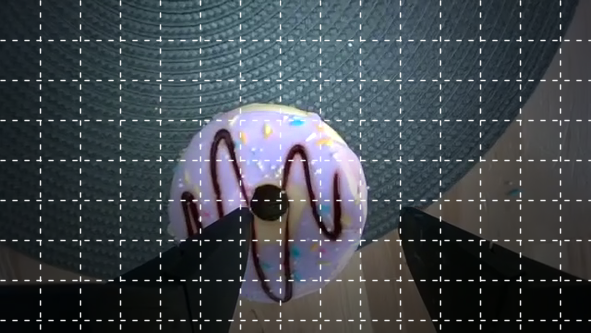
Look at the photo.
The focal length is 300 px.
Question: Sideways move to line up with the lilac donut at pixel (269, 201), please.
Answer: left 0.024 meters

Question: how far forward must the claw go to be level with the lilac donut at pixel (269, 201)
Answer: 0.017 meters

